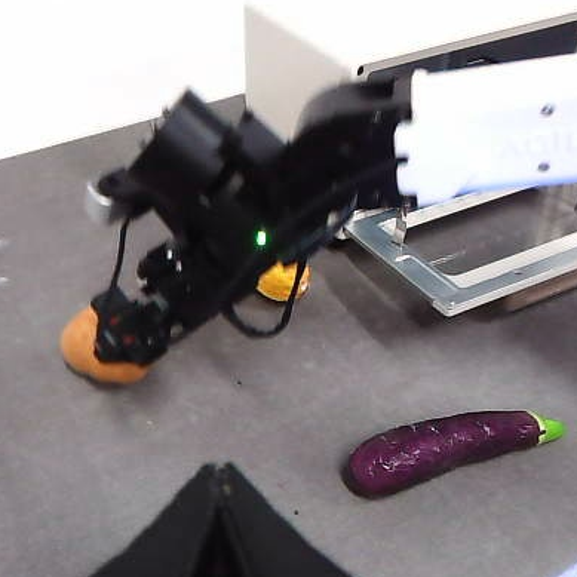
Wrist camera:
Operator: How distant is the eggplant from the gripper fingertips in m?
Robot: Around 0.364 m.
